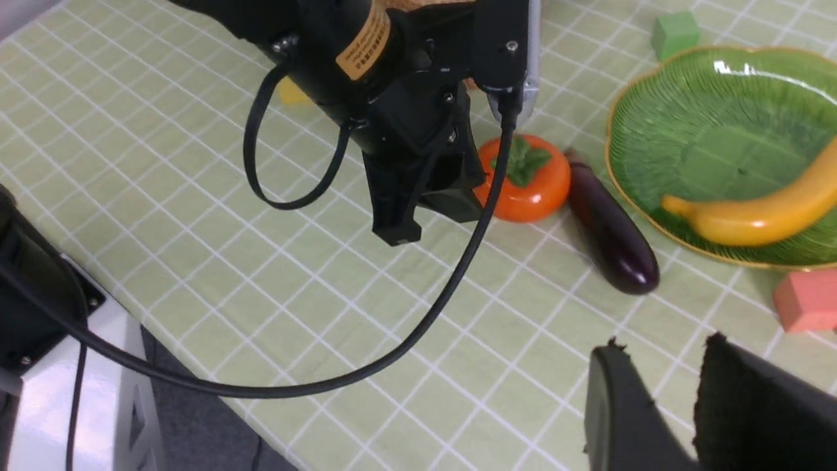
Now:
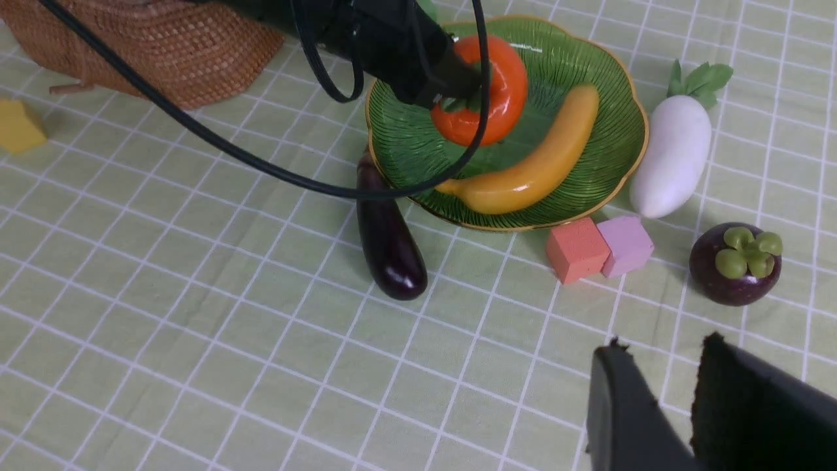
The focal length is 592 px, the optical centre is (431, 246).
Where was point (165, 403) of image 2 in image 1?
[371, 342]
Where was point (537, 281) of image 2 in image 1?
[756, 323]
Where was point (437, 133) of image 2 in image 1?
[674, 151]
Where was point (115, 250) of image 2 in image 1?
[353, 200]
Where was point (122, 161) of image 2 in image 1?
hidden
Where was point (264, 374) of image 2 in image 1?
[460, 341]
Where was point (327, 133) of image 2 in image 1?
[559, 132]
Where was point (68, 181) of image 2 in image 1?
[327, 134]
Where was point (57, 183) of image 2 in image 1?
[317, 134]
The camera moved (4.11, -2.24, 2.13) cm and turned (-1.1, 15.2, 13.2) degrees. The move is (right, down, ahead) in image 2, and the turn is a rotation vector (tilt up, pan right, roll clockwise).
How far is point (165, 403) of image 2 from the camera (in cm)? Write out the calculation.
Match in image 1: (371, 342)
Lens distortion: small
Without the rotation = (371, 342) rotated by (1.1, -15.2, -13.2) degrees = (230, 366)
Shift in x = 230 - 165 = 65 px
Pixels from centre = 230 - 431 = -201 px
Depth = (focal length · move right - pixels from centre · move ahead) / shift = (592 · 4.11 - (-201) · 2.13) / 65 = (2433.12 - (-428.13)) / 65 = 2861.25 / 65 = 44.0 cm
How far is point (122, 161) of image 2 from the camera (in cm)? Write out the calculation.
Match in image 1: hidden, so can't triangulate
Estimated depth ≈ 56.7 cm
